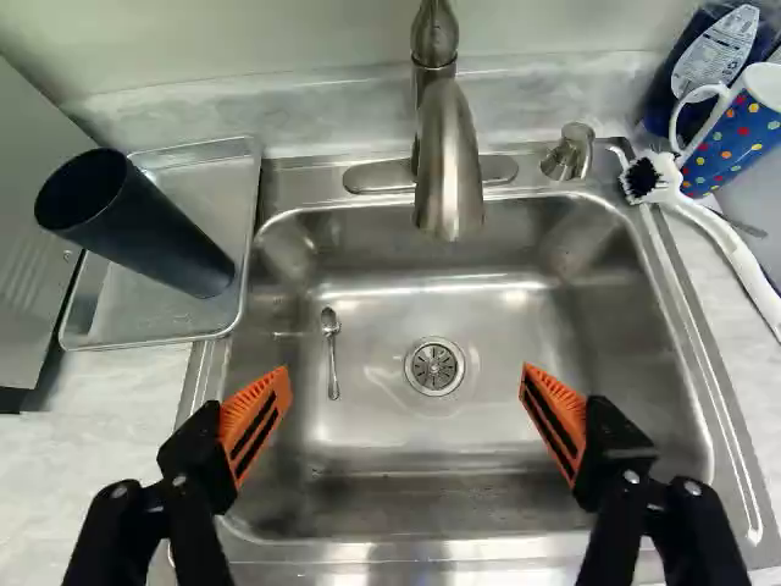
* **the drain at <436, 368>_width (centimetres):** 10.8
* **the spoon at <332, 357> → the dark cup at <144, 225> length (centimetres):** 35.8
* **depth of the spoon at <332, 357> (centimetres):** 55.7
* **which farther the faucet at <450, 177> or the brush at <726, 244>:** brush
